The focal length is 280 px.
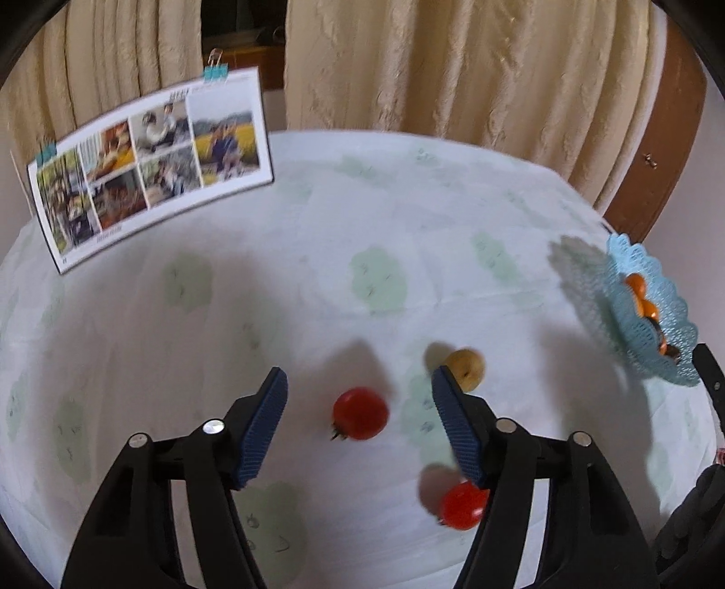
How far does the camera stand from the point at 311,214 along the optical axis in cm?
25.6

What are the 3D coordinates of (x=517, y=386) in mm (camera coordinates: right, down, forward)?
(108, 60, 163)

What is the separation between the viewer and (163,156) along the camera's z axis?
20.5cm

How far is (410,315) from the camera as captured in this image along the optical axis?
0.193 m

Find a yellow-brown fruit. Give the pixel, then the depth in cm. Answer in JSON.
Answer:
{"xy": [466, 368], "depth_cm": 14.9}

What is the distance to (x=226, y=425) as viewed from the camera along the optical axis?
0.241 feet

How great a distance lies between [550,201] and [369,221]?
13.20 inches

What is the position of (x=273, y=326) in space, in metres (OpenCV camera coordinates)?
(-0.057, 0.018, 0.176)

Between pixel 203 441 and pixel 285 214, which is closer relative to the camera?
pixel 203 441

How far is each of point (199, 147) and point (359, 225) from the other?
0.191 meters

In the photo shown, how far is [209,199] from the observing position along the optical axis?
25.8cm

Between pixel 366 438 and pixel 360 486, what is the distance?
2.8 cm

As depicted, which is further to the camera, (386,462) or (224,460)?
(386,462)

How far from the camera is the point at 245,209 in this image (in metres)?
0.256

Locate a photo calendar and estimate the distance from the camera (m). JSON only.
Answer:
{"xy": [150, 158], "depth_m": 0.197}

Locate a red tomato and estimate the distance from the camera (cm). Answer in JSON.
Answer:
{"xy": [361, 412], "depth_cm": 12.8}

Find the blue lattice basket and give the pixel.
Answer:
(635, 330)

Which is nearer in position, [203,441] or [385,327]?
[203,441]

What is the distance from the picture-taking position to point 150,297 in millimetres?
179

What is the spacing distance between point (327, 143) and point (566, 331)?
364 millimetres

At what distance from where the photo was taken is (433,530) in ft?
0.348
